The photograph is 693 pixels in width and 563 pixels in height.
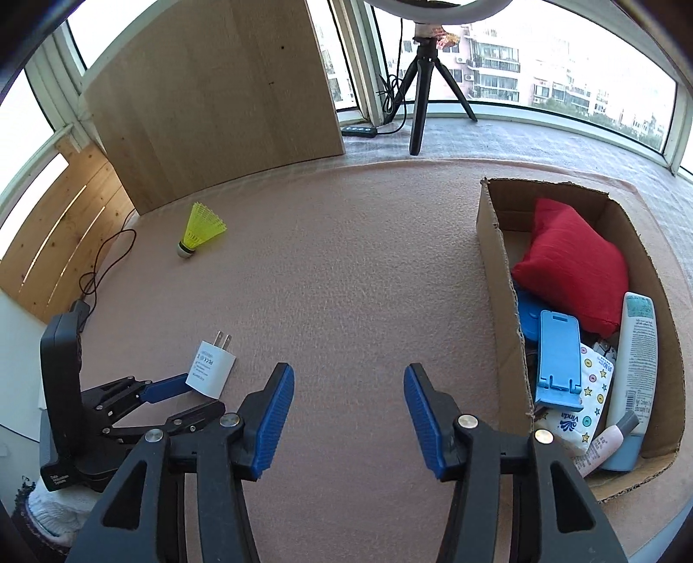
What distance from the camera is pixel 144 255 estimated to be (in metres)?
0.403

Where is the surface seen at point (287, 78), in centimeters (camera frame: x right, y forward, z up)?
(-9.1, 29.2, 33.6)

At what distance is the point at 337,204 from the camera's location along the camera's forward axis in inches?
12.63

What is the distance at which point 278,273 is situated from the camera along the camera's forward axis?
0.284 m

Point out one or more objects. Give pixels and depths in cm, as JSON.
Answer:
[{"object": "box", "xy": [498, 277], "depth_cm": 17.7}]

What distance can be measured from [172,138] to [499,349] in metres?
0.612

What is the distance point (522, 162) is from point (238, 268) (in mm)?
429

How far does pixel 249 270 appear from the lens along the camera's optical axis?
11.70 inches

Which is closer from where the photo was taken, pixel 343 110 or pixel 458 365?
pixel 458 365

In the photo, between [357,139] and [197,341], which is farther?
[357,139]

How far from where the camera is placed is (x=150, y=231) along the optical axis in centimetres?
44.8

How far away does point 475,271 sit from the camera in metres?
0.231

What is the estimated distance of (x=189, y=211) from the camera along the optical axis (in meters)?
0.429

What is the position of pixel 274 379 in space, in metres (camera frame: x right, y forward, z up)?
(-0.030, 0.104, -0.032)

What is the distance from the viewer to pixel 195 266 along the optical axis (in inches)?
13.08

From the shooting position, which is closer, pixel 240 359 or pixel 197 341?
pixel 240 359

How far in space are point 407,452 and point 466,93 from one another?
0.608 metres

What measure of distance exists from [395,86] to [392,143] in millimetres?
110
